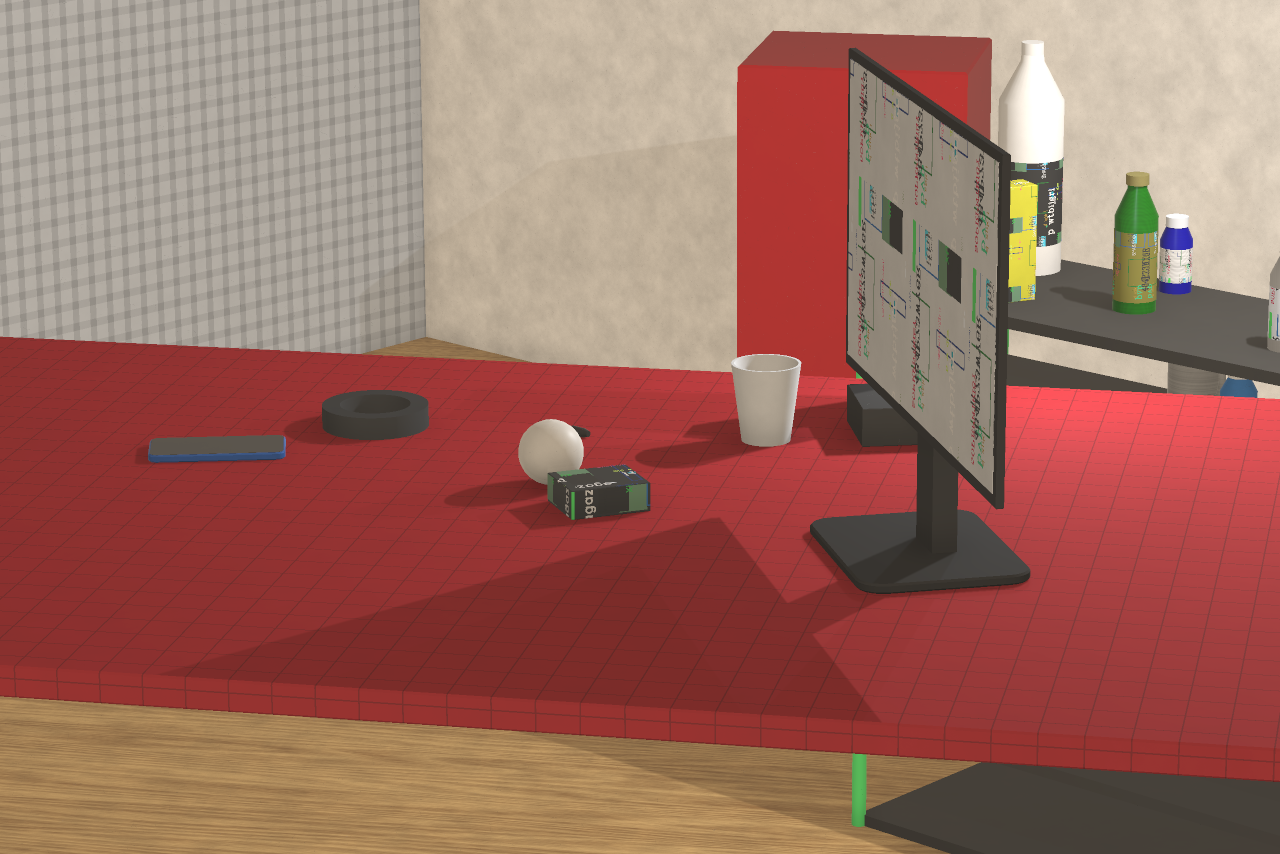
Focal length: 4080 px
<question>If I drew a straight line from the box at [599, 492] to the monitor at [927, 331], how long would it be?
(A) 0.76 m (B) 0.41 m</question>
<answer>B</answer>
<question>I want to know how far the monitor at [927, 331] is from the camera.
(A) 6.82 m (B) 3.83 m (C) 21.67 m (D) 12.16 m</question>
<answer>B</answer>
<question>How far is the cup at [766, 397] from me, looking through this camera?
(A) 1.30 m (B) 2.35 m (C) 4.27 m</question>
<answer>C</answer>
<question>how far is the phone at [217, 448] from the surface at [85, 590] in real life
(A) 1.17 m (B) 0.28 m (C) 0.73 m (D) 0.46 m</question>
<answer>D</answer>
